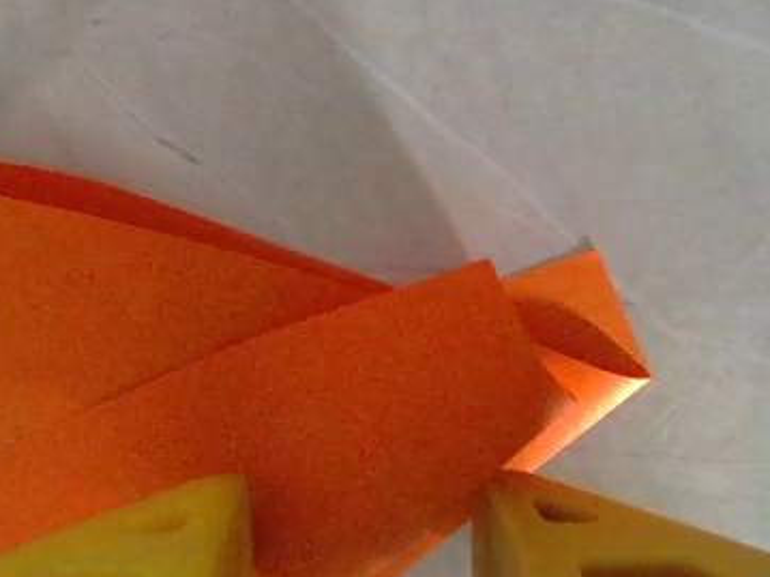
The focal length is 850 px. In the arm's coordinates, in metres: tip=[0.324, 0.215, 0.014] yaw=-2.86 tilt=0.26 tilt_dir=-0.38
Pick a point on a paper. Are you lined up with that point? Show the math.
Paper: pixel (73, 348)
Spot straight below the gripper: (361, 520)
Gap right in the image ≈ -0.032 m
Gap up in the image ≈ 0.019 m
Image right, in the arm's axes = (cos(yaw), sin(yaw)) = (cos(-2.86), sin(-2.86)) = (-0.961, -0.278)
Image up, in the arm's axes = (-sin(yaw), cos(yaw)) = (0.278, -0.961)
Move = gap right × image right + gap up × image up = -0.032 × (-0.961, -0.278) + 0.019 × (0.278, -0.961) = (0.036, -0.009) m
Goal = tip + move = (0.324, 0.215) + (0.036, -0.009) = (0.360, 0.206) m
Length of the move = √(0.036² + (-0.009)²) = 0.037 m
Lined up (within 0.02 m)? 0.037 ≥ 0.02, so no
